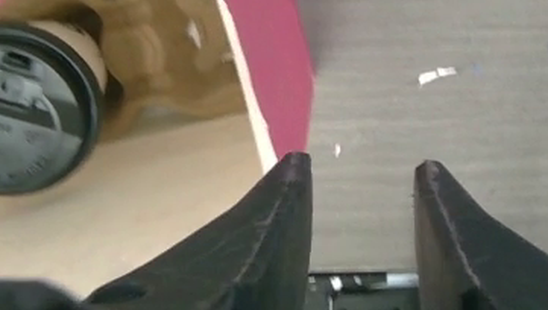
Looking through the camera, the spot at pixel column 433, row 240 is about 9.8 centimeters away.
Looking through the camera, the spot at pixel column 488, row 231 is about 9.5 centimeters away.
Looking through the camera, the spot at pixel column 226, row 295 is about 7.4 centimeters away.
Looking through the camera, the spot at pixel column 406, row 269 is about 50.7 centimeters away.
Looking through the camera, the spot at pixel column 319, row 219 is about 50.0 centimeters away.
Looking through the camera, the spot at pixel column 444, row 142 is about 47.2 centimeters away.
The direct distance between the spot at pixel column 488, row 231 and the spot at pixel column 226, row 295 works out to 4.3 centimeters.
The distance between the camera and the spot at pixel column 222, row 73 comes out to 46.4 centimeters.
